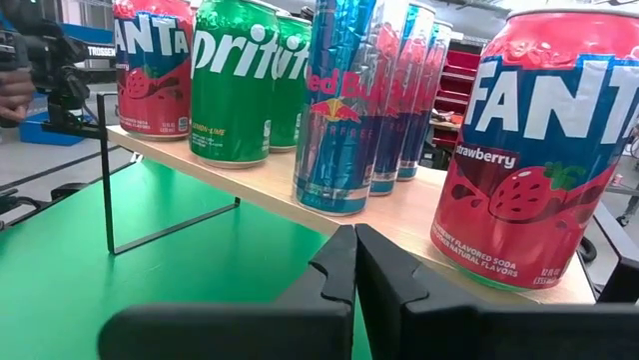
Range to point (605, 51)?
12.5 centimetres

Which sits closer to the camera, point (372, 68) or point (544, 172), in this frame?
point (544, 172)

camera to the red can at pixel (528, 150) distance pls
13.4 centimetres

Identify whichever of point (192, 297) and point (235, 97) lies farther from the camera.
point (192, 297)

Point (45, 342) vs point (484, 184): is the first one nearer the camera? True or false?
false

